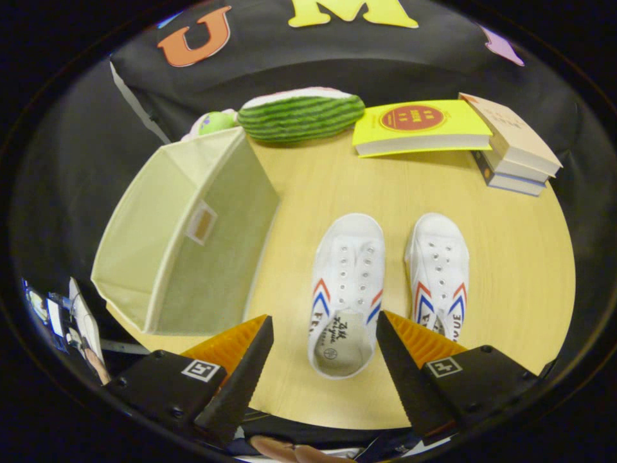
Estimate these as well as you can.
Input: Using depth, how far is the yellow book at (420, 125) from point (259, 284)?
(A) 34 inches
(B) 4 inches
(C) 9 inches
(D) 17 inches
Output: (D) 17 inches
Input: Depth of the yellow book at (420, 125) from the viewer?
(A) 19 inches
(B) 12 inches
Output: (B) 12 inches
Input: From the camera's viewpoint, is point (211, 154) closer in than point (231, 373)?
(A) No
(B) Yes
Output: (A) No
